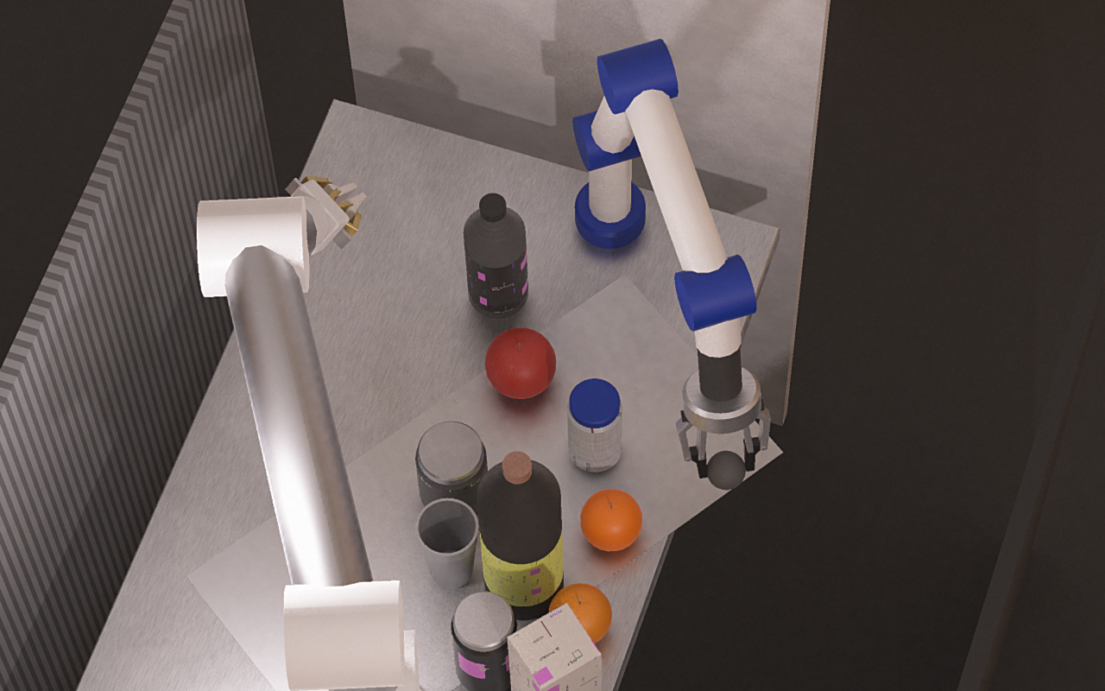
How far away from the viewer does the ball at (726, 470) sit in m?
Somewhere near 3.61 metres.

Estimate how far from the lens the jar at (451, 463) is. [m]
It's about 3.65 metres away.

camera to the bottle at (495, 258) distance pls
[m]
Depth: 3.72 metres.

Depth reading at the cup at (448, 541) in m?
The depth is 3.70 metres.

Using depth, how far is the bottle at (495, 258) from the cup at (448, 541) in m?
It comes to 0.32 metres.

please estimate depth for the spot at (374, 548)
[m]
About 3.72 metres from the camera.

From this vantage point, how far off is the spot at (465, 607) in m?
3.54 metres or so.

